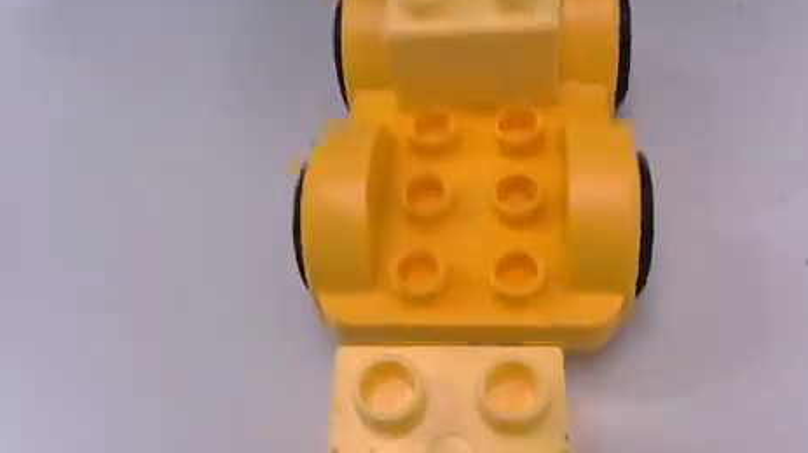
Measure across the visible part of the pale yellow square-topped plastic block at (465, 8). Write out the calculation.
True span ≈ 3.1 cm
Endpoints: (386, 8), (559, 8)
Span in pixels = 559 − 386 = 173 px
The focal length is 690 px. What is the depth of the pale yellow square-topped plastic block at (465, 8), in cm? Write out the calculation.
Depth = focal length × true span / span in pixels = 690 × 3.1 / 173 = 12.4 cm
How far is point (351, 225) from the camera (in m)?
0.114
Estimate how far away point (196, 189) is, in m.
0.165
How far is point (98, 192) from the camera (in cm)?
16.8
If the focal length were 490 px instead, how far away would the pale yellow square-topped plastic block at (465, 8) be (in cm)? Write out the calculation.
Depth = focal length × true span / span in pixels = 490 × 3.1 / 173 = 8.8 cm
